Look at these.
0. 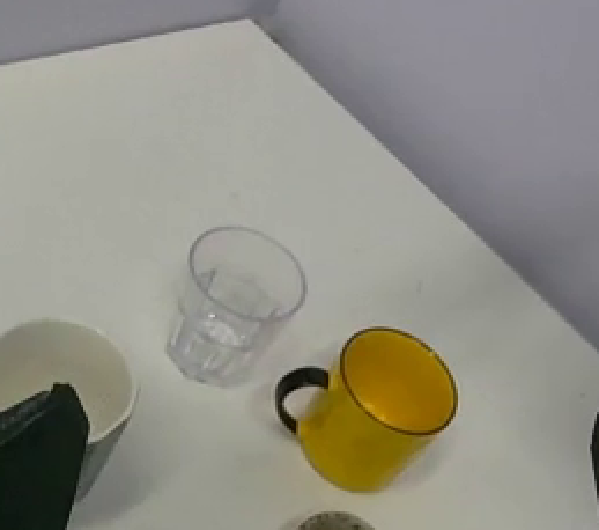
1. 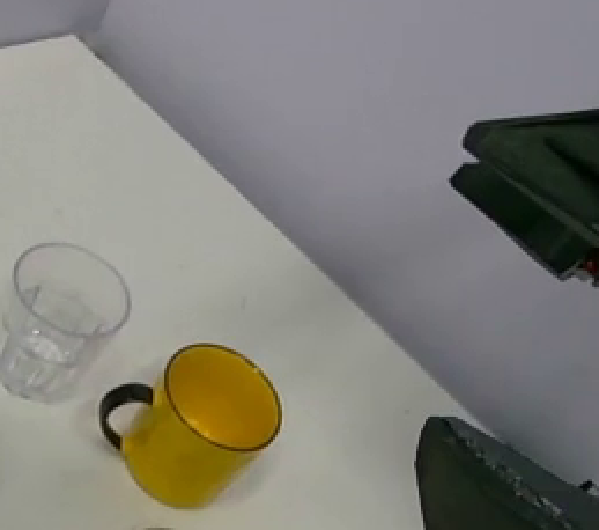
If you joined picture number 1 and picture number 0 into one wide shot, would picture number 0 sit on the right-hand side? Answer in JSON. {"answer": "no"}
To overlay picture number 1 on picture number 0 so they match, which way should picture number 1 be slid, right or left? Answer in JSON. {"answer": "right"}
